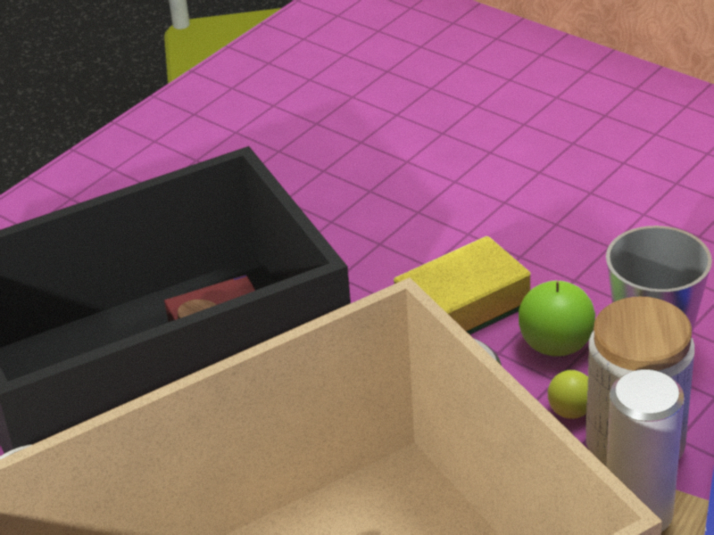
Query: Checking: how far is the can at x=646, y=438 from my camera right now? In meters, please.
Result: 1.21 m
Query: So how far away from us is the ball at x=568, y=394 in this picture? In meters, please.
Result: 1.36 m
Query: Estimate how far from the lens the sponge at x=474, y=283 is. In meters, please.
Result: 1.47 m
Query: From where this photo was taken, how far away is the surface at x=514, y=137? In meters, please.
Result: 1.70 m
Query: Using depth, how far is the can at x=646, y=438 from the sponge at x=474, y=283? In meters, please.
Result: 0.30 m
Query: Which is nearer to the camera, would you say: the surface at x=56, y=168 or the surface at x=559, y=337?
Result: The surface at x=559, y=337
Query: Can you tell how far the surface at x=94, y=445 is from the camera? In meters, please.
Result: 1.18 m
